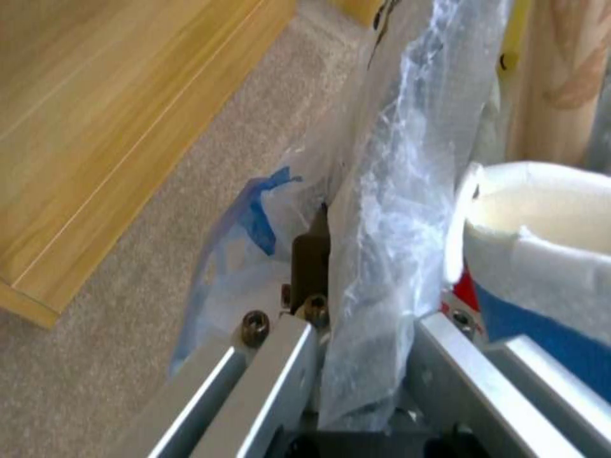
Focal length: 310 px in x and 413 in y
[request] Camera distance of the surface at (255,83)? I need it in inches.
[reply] 24.4 in
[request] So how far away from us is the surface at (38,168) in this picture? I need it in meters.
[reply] 0.386 m
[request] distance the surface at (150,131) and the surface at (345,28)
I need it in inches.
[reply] 18.6 in
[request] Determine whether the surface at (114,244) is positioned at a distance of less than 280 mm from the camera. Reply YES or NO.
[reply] NO
